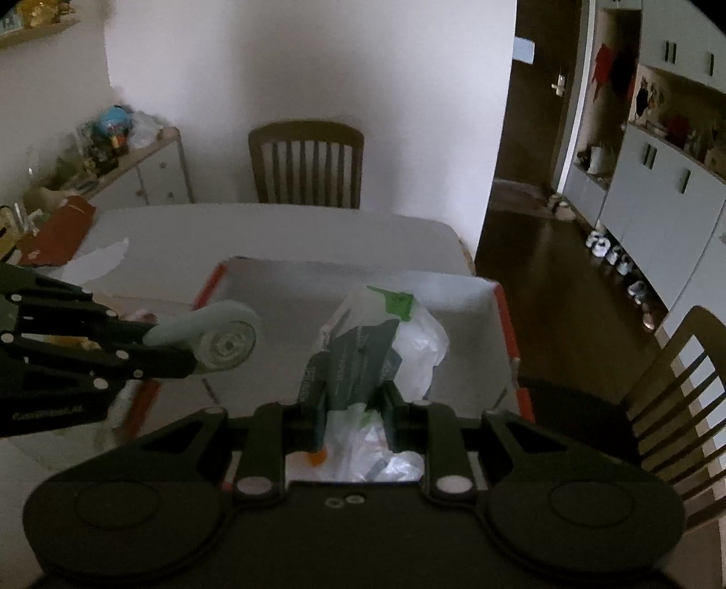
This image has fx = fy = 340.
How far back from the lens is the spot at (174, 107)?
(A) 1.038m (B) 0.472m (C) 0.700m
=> A
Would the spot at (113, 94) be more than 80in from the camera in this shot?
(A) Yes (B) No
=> B
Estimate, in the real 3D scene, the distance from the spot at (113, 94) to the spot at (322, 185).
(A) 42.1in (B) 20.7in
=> A
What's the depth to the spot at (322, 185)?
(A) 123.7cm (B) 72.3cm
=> A
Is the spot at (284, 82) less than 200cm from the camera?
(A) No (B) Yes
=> B
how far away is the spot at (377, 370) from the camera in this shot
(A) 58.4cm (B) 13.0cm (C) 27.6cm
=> B
